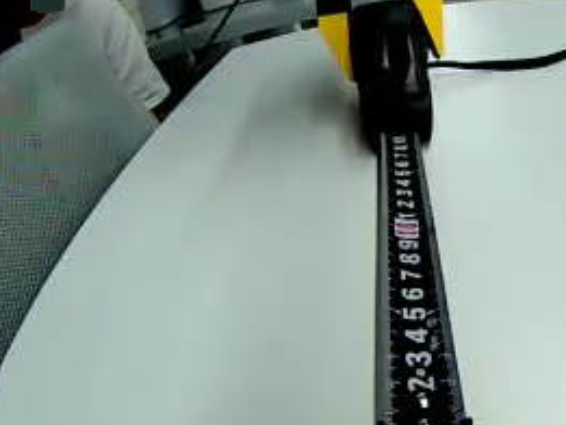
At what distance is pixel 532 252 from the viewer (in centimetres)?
17.6

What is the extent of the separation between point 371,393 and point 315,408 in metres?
0.021

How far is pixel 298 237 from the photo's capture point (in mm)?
239

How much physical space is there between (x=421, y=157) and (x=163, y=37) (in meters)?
1.203

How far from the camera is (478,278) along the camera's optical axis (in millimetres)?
176

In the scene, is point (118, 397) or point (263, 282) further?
point (263, 282)

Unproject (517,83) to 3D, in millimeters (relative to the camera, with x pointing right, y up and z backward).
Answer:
(177, 103, -312)

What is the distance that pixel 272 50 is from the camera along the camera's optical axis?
1.924ft

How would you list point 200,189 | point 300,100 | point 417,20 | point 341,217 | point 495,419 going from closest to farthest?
point 495,419 < point 341,217 < point 417,20 < point 200,189 < point 300,100

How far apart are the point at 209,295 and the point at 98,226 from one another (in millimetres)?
151

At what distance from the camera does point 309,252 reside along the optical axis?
22.6 cm

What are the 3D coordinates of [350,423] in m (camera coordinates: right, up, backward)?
(0.019, -0.073, -0.145)

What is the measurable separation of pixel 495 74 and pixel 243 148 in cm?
21.2

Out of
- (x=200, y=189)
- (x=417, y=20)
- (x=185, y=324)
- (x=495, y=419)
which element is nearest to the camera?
(x=495, y=419)

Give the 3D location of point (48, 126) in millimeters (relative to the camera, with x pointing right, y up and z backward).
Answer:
(-221, 75, -379)

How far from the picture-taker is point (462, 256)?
18.9 centimetres

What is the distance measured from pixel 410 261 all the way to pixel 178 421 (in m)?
0.116

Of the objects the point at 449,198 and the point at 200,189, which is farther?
the point at 200,189

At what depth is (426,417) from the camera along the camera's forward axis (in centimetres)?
12.0

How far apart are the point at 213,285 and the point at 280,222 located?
0.172ft

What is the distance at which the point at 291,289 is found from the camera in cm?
20.9

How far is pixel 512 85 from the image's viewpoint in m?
0.312
